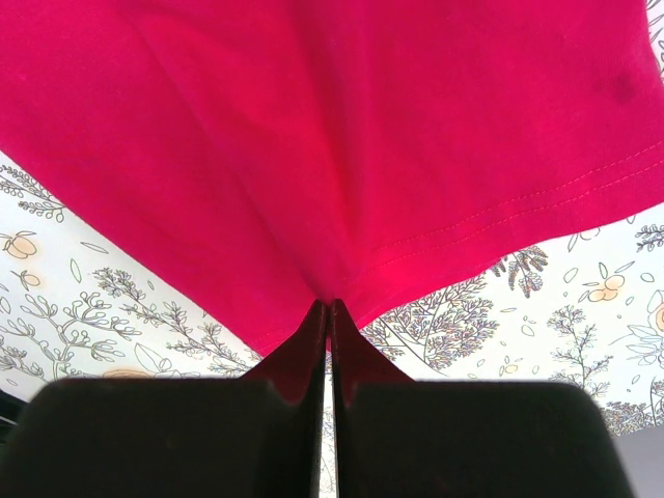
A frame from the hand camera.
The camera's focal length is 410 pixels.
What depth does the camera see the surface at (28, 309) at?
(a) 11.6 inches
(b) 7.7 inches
b
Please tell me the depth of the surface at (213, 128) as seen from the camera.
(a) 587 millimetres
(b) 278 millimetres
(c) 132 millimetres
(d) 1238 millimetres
c
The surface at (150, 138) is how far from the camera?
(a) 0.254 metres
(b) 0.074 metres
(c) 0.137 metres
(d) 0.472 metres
c
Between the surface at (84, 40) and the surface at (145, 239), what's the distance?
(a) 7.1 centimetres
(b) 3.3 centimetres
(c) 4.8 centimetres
a
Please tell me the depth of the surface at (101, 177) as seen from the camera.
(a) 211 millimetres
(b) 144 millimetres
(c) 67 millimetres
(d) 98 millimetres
b
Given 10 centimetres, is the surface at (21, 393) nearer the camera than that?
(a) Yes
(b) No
b
